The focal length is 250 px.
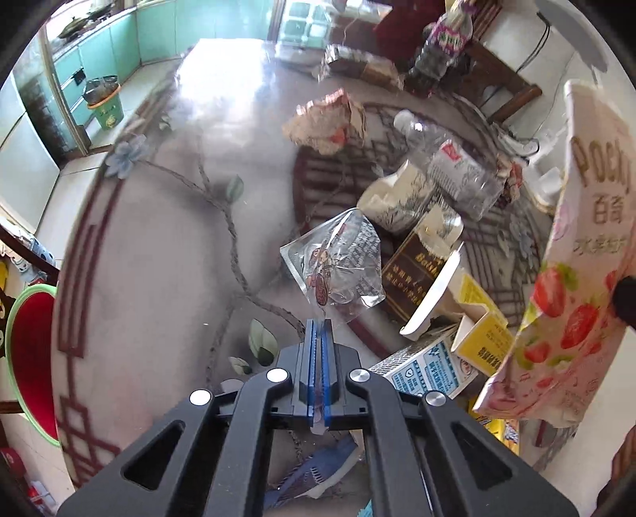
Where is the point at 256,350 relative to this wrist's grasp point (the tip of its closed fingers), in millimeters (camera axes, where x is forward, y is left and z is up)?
(34, 44, -24)

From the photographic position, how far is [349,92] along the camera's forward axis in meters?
0.31

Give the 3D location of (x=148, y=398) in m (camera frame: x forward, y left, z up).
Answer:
(0.129, 0.126, -0.097)

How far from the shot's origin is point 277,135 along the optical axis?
23.9 centimetres

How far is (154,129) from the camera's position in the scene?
20.7 cm

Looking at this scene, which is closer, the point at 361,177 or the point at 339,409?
the point at 339,409

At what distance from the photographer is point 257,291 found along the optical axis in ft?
0.59

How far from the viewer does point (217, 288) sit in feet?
0.56

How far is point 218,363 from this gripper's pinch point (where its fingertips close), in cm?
8.2

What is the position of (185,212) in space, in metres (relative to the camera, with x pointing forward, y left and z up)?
(0.185, 0.115, 0.048)

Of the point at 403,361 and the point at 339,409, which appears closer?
the point at 339,409

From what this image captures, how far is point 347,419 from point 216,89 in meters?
0.38

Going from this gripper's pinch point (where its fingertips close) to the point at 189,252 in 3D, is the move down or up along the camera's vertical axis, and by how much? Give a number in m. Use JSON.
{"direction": "up", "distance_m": 0.047}

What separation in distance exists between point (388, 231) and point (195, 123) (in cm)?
24.8

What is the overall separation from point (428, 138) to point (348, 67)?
0.22 metres

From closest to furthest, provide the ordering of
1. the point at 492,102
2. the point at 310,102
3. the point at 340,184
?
the point at 340,184 → the point at 310,102 → the point at 492,102

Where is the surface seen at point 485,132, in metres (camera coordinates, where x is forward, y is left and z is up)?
(0.420, -0.405, 0.329)

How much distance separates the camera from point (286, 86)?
0.28m

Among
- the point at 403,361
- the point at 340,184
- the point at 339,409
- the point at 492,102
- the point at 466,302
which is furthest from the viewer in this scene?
the point at 492,102

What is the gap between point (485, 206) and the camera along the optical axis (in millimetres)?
234

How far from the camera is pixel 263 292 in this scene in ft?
0.59

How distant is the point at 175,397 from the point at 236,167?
0.680 ft

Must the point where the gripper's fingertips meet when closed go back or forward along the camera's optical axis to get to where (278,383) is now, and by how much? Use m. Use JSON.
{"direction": "back", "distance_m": 0.057}

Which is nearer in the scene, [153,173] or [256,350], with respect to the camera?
[256,350]

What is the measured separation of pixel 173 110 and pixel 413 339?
367 millimetres

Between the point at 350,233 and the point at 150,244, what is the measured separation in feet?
0.54

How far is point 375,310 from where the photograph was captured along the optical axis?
196 mm
